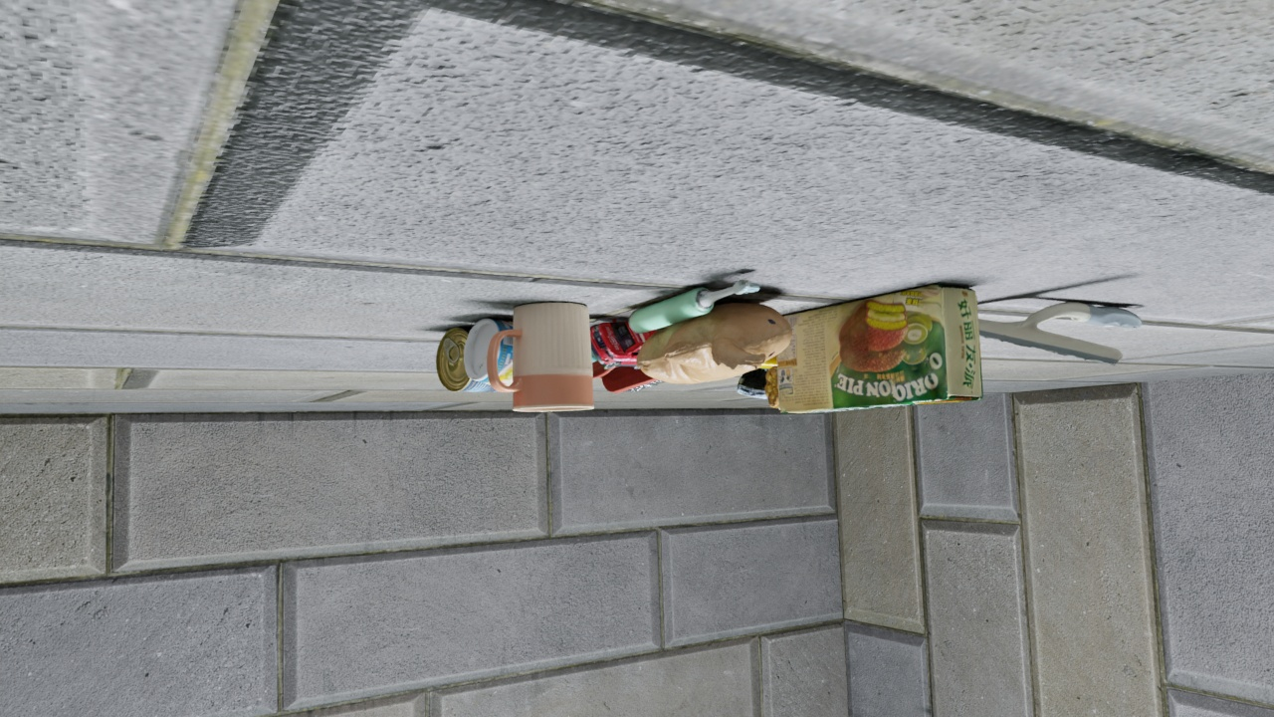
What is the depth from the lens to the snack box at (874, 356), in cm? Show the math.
Edge pixels: (768, 374), (980, 357)
True span parallel to the image plane ≈ 22.8 cm
Apparent span = √((980 - 768)² + (374 - 357)²) = 213 px
Focal length ≈ 910 px
Depth = focal length · true span / apparent span = 910 · 22.8 / 213 = 97.4 cm
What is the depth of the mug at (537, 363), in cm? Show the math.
Edge pixels: (540, 302), (540, 412)
True span parallel to the image plane ≈ 11.2 cm
Apparent span = 412 - 302 = 110 px
Depth = focal length · true span / apparent span = 910 · 11.2 / 110 = 92.7 cm
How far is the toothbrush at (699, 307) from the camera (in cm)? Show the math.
Edge pixels: (627, 325), (755, 283)
True span parallel to the image plane ≈ 12.9 cm
Apparent span = √((755 - 627)² + (325 - 283)²) = 135 px
Depth = focal length · true span / apparent span = 910 · 12.9 / 135 = 87.0 cm
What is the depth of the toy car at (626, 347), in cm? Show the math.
Edge pixels: (590, 332), (655, 332)
True span parallel to the image plane ≈ 7.5 cm
Apparent span = 655 - 590 = 65 px
Depth = focal length · true span / apparent span = 910 · 7.5 / 65 = 105.0 cm
